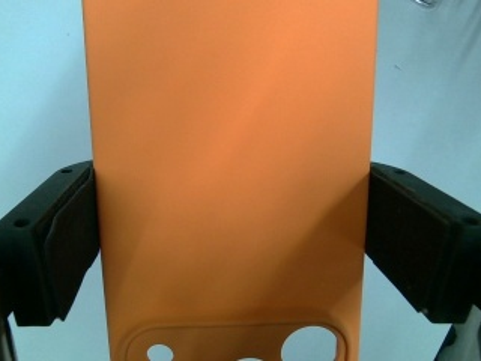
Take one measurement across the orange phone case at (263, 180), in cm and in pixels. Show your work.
Actual size ≈ 7.0 cm
Opposite edges: (96, 180), (367, 180)
Size in the image = 367 - 96 = 271 px
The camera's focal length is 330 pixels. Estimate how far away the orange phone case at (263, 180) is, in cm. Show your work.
Depth = focal length * actual size / size in the image = 330 * 7.0 / 271 = 8.5 cm
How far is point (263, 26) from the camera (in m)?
0.078
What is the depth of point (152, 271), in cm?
8.7
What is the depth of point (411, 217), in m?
0.073
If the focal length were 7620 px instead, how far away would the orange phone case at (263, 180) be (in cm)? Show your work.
Depth = focal length * actual size / size in the image = 7620 * 7.0 / 271 = 196.8 cm
